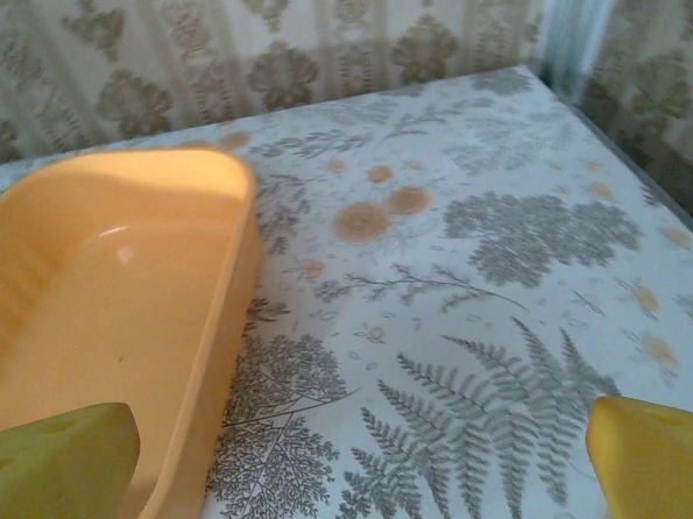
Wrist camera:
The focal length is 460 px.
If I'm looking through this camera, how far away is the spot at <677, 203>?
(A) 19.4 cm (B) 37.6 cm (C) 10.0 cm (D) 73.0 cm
(B)
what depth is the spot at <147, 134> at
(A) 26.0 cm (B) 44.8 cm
(B)
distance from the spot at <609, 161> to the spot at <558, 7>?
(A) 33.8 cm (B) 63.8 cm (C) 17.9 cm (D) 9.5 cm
(C)
